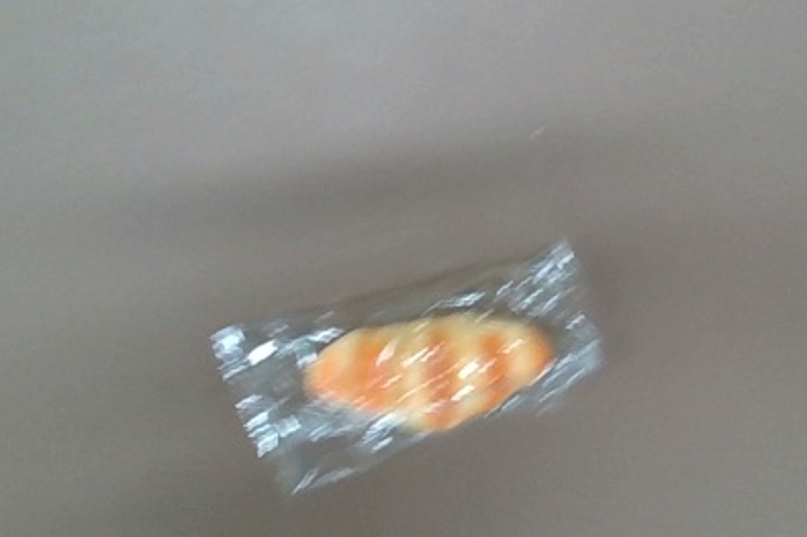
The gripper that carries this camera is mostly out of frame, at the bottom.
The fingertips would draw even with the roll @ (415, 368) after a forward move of 28 centimeters.
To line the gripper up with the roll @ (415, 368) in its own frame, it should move 1 centimeter to the left and 5 centimeters down.
